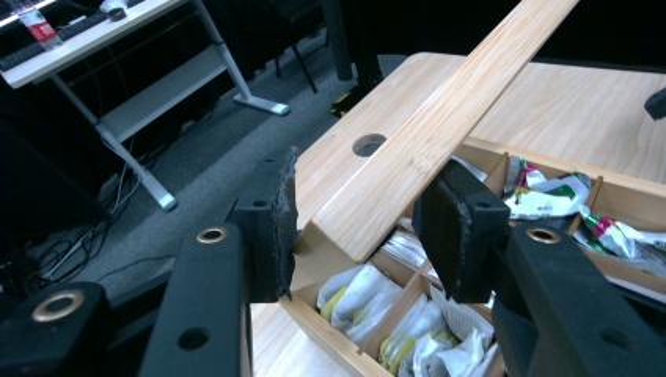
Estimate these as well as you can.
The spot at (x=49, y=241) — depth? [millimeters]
~1718 millimeters

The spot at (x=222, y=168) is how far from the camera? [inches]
~68.6 inches

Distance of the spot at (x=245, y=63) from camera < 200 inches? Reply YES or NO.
YES

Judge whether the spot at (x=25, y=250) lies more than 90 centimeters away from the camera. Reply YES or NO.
YES

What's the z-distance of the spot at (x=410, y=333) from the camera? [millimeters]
~237 millimeters

